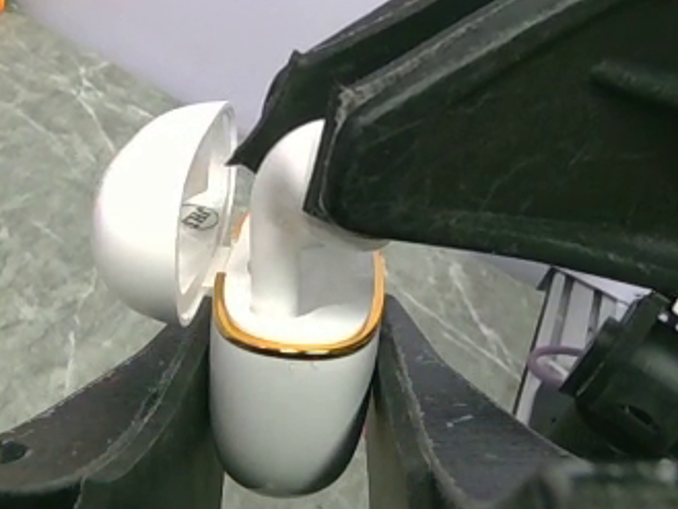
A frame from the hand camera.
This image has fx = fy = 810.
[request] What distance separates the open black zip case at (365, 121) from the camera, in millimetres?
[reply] Not found
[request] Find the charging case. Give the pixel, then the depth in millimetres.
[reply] (289, 404), 99 mm
